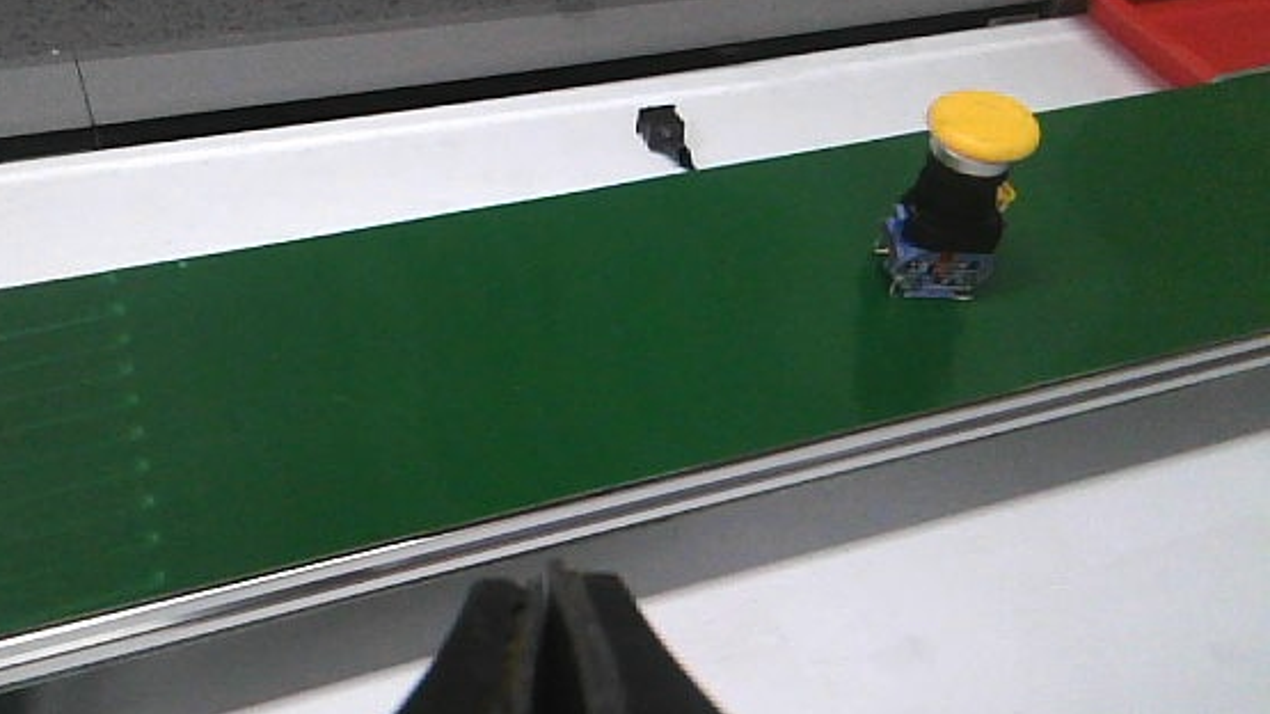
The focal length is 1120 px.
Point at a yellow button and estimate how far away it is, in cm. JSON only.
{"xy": [982, 124], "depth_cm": 38.5}
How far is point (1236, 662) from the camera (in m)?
0.403
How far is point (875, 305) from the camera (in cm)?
42.3
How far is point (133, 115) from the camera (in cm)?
57.7
